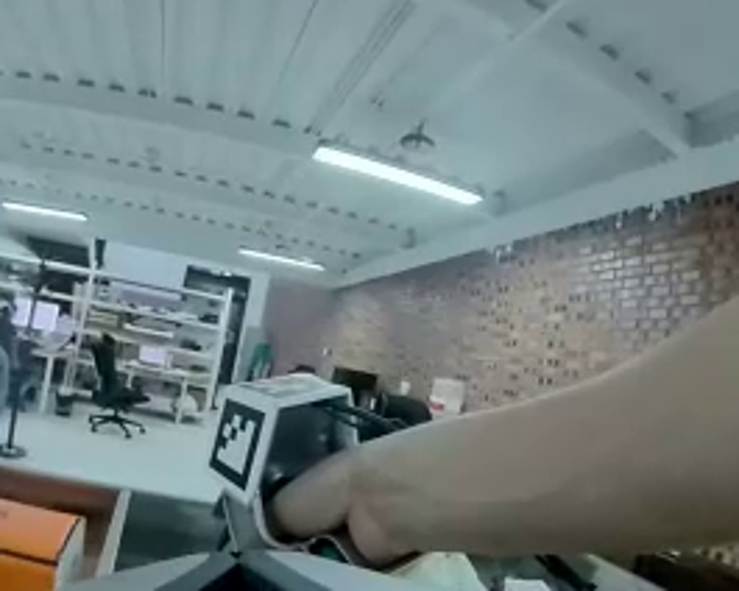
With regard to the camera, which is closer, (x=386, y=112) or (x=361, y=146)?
(x=386, y=112)

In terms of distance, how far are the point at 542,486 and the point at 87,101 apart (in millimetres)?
3319

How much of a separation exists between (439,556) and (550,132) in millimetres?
2894

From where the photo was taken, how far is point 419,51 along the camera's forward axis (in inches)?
87.31

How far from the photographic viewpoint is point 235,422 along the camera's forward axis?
0.853 feet

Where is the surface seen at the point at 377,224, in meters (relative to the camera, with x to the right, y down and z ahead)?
(0.101, -0.743, 4.528)

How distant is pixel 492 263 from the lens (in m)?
3.571

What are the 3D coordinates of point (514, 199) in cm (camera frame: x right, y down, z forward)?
(121.5, -78.6, 361.9)

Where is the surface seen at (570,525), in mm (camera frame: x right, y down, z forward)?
(96, 99, 180)

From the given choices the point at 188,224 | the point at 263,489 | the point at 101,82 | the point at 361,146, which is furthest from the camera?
the point at 188,224

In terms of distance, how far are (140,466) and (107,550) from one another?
134.47 inches

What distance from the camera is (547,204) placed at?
3.146m

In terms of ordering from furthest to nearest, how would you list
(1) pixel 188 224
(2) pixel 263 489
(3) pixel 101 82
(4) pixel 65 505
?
1. (1) pixel 188 224
2. (3) pixel 101 82
3. (4) pixel 65 505
4. (2) pixel 263 489

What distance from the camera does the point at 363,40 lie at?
2155 millimetres

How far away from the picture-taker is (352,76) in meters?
2.455

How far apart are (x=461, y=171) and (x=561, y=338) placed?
1518 mm

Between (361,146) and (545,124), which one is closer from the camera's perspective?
(545,124)

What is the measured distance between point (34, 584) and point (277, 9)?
7.904ft

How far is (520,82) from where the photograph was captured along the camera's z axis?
2.356 metres

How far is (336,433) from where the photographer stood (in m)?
0.284

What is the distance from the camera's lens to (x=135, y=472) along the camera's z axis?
9.098 feet

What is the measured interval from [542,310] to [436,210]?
1.601 meters

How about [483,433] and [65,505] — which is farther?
[65,505]
